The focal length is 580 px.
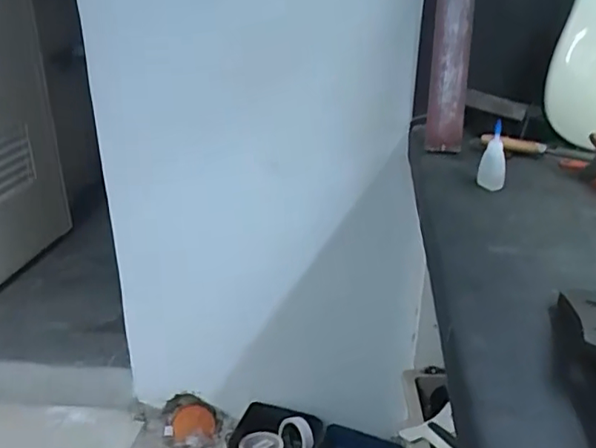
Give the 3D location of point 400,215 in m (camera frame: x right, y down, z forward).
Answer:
(0.200, -0.017, 1.125)

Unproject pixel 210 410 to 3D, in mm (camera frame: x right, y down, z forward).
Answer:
(-214, 458, 1417)

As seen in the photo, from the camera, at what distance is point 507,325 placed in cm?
47.7

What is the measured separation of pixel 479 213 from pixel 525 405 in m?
0.320

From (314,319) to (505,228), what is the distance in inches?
29.06

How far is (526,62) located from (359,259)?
1.695ft

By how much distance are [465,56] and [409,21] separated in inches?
4.23

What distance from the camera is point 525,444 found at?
364 mm

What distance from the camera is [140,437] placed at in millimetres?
1411

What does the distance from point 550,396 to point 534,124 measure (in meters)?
0.609

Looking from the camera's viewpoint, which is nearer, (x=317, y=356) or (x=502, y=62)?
(x=502, y=62)

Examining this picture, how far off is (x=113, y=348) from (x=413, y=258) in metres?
0.806

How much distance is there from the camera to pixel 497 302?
50.3 cm

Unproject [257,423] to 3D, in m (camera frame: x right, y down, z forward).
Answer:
(-0.094, 0.463, 1.337)

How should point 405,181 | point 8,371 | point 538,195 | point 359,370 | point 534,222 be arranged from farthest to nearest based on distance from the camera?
point 8,371 > point 359,370 > point 405,181 > point 538,195 > point 534,222

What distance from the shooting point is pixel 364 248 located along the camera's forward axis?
118.8 cm

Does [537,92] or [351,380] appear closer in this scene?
[537,92]

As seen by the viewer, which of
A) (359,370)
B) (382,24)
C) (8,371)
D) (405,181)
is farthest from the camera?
(8,371)

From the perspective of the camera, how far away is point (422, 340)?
1.217 metres

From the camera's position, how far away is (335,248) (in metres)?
1.189

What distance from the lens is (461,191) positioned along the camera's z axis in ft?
2.441

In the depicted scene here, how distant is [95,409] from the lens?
56.50 inches

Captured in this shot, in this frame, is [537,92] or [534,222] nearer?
[534,222]
